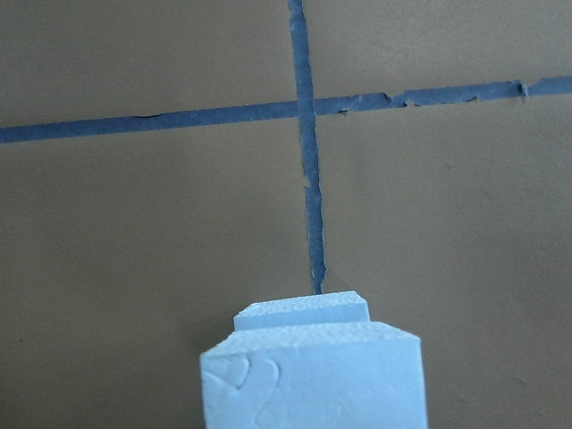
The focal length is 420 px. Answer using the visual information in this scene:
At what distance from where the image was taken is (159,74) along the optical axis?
253 mm

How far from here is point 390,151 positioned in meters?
0.243

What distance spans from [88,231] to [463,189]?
8.73 inches

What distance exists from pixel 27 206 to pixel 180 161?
97 millimetres

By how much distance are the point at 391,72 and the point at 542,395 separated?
0.202m

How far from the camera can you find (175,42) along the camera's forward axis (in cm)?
25.4

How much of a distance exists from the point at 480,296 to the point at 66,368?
24.2cm

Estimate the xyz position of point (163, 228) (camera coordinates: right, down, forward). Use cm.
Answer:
(-7.3, 0.7, 24.6)

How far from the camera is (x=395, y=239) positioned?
0.239 meters

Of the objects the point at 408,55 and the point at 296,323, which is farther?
the point at 408,55

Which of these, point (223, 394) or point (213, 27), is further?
point (213, 27)

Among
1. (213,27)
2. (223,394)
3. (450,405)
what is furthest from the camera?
(213,27)

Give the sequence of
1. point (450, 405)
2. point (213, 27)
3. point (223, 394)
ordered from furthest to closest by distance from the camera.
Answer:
point (213, 27) > point (450, 405) > point (223, 394)

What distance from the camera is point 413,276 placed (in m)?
0.237

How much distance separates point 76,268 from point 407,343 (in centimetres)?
20.1

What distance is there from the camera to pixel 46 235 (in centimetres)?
24.8

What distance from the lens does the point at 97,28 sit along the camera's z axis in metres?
0.257

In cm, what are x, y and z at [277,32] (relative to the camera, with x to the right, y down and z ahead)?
(-0.5, -11.2, 25.2)

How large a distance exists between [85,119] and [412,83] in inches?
7.79

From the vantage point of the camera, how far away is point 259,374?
12.3cm

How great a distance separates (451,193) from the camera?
24.0 centimetres

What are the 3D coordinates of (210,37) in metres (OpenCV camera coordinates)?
(-0.046, -0.109, 0.253)

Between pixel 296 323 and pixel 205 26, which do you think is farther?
pixel 205 26
